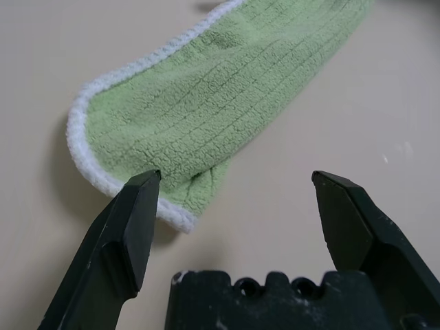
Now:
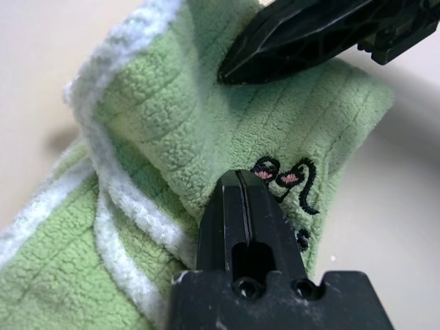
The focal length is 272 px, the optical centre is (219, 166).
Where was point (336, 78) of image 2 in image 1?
out of view
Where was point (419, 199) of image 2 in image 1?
[418, 59]
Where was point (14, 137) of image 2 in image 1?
out of view
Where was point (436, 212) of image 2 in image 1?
[426, 66]
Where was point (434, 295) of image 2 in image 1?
[415, 93]
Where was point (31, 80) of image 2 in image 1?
out of view
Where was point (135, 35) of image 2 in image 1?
out of view
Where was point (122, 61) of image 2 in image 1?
out of view
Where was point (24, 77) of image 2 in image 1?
out of view
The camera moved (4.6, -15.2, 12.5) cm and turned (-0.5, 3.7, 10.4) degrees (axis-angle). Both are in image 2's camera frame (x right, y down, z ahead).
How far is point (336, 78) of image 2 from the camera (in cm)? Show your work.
Match in image 1: out of view, so can't triangulate
Depth by eye ~ 13.0 cm
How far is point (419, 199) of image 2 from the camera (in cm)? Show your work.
Match in image 1: (418, 59)
Lens distortion: small
Corrected for the turn = (418, 59) rotated by (0.5, -3.7, -10.4) degrees = (371, 29)
Shift in y = 29 - 199 = -170 px
Pixels from centre = 29 - 166 = -137 px
Depth = (focal length * move down - pixels from centre * move ahead) / shift = (272 * (-15.2) - (-137) * 12.5) / (-170) = (-4134.4 - (-1712.5)) / (-170) = -2421.9 / (-170) = 14.2 cm
